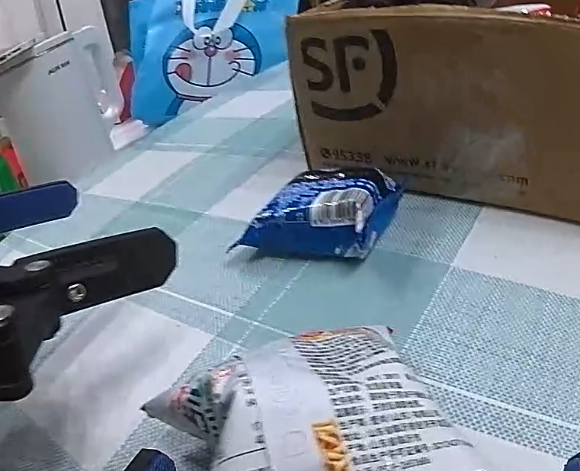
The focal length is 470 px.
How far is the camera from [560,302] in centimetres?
18.5

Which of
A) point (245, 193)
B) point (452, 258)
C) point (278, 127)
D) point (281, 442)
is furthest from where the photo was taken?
point (278, 127)

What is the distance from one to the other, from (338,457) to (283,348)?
41mm

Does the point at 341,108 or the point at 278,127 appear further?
the point at 278,127

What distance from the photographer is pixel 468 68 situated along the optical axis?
0.713 feet

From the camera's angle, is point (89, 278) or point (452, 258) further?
point (452, 258)

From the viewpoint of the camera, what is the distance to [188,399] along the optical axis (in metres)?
0.127

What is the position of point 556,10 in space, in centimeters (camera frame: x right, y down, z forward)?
(19.8, -19.2, 30.0)

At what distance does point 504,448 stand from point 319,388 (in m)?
0.079

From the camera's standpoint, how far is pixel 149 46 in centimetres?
75.6

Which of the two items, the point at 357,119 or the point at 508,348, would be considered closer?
the point at 508,348

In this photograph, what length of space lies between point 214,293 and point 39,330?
139 millimetres

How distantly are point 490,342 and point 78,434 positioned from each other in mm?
186

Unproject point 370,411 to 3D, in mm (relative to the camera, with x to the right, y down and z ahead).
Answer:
(18, 40, 100)

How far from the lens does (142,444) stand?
0.560 feet

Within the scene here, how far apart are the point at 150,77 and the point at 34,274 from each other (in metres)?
0.725

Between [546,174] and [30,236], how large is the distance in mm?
394

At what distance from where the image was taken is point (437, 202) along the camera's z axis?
0.271m

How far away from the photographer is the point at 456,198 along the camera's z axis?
267 millimetres

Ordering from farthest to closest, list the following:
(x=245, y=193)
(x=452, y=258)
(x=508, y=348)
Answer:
(x=245, y=193) → (x=452, y=258) → (x=508, y=348)

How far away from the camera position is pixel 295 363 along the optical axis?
119mm

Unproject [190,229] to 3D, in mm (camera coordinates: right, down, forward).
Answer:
(-65, -6, 304)

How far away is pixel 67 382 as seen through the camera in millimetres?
211
